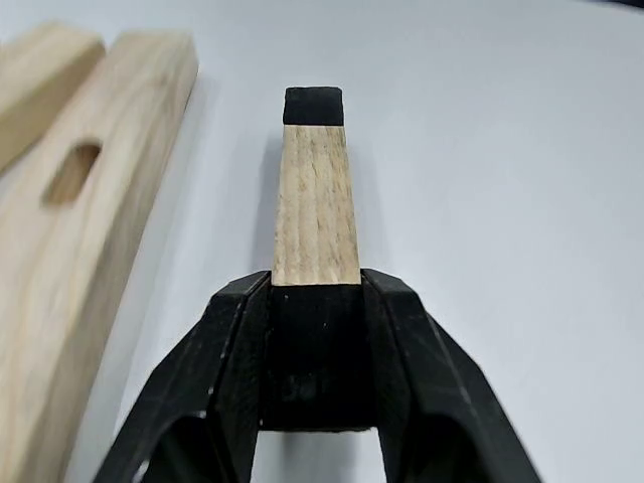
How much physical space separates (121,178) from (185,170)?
0.036 m

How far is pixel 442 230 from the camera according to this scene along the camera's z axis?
14.0 centimetres

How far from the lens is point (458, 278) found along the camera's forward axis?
0.424 ft

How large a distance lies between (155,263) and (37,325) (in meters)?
0.045

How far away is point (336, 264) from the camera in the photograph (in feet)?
0.317

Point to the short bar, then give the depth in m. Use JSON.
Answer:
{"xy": [315, 206], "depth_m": 0.109}

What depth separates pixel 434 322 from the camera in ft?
0.217

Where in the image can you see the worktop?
(482, 151)

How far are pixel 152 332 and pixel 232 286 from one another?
0.054 m

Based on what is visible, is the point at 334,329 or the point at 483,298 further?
the point at 483,298

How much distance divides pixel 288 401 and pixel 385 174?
0.117m

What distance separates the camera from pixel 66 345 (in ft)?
0.286

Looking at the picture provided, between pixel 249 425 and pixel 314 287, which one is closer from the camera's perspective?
pixel 249 425

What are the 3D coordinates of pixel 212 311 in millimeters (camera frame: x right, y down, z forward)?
(-24, 12, 69)

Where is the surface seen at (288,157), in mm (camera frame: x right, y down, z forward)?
(-12, -41, 123)

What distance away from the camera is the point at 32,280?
0.095 metres

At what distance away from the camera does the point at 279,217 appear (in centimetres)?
10.7

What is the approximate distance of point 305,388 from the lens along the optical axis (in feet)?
0.269
